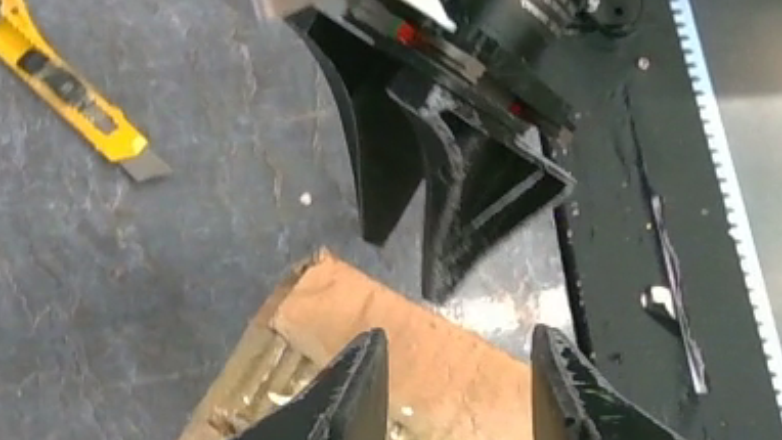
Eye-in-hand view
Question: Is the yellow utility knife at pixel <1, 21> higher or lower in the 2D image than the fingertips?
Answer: higher

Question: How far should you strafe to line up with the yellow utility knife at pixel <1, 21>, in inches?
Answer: left by 10.2 in

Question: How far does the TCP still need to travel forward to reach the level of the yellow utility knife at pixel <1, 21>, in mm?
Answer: 305 mm

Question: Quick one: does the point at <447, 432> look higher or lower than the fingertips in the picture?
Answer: lower

